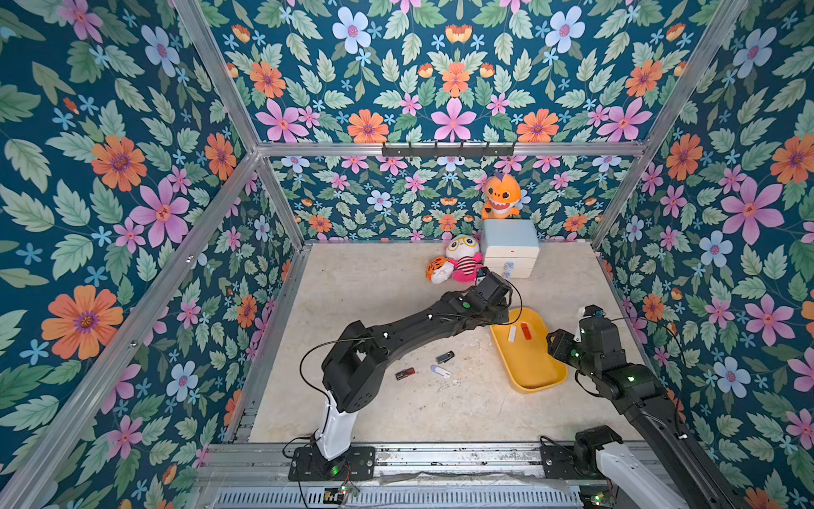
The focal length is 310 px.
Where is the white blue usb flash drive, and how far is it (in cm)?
(438, 370), 89.7 cm
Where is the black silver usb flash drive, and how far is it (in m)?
(444, 358), 0.921 m
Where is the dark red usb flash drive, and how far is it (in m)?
(403, 374), 0.891 m
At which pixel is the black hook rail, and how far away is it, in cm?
(386, 152), 93.9 cm
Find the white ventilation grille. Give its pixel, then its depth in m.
(219, 498), 0.713 m
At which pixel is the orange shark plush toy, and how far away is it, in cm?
(502, 195), 98.5 cm
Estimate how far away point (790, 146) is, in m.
0.591
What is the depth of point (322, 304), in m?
1.052
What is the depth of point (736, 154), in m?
0.694
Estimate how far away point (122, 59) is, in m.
0.572
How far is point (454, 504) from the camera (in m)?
0.705
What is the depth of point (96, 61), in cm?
53.1
